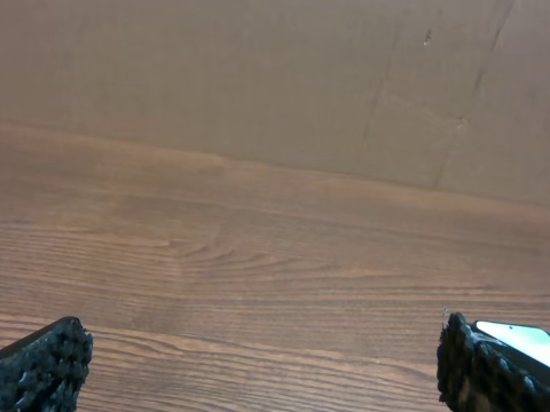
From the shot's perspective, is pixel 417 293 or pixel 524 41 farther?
pixel 524 41

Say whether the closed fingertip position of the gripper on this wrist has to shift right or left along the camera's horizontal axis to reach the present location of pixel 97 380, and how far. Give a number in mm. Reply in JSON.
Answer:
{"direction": "left", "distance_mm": 119}

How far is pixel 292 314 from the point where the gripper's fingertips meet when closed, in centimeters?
25.2

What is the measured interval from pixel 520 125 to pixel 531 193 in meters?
0.14

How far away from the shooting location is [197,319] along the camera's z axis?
0.31 metres

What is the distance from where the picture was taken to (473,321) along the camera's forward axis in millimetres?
372

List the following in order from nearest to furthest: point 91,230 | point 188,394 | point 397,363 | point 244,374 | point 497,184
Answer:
point 188,394
point 244,374
point 397,363
point 91,230
point 497,184

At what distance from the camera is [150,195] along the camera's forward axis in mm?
474

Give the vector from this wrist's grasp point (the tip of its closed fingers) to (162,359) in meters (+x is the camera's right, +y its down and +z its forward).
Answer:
(-0.082, 0.081, 0.180)

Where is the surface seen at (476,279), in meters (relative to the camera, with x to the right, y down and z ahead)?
(0.233, 0.086, 0.434)

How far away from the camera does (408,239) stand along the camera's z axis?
0.49 m

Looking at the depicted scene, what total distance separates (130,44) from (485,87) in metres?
0.54

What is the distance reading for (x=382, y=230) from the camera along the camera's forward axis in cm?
49.5

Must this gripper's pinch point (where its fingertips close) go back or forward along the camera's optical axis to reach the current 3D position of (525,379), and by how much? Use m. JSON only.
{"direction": "back", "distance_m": 0.028}

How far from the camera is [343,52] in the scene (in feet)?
1.81

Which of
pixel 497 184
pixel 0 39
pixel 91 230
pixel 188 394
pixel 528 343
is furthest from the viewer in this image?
pixel 497 184

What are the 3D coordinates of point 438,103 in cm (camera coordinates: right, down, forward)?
(25.6, -16.1, 58.7)

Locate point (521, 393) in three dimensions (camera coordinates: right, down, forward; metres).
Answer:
(0.045, 0.034, 0.068)

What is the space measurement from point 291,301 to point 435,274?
18.9cm

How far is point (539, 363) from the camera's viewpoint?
0.233 ft

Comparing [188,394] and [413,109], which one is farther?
[413,109]

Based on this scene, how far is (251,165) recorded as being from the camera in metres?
0.61

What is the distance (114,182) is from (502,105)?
59.5cm

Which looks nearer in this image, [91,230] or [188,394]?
[188,394]

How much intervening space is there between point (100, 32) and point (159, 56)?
90 millimetres

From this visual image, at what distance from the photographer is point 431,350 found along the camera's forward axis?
328 millimetres

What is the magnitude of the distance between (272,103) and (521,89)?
38.8cm
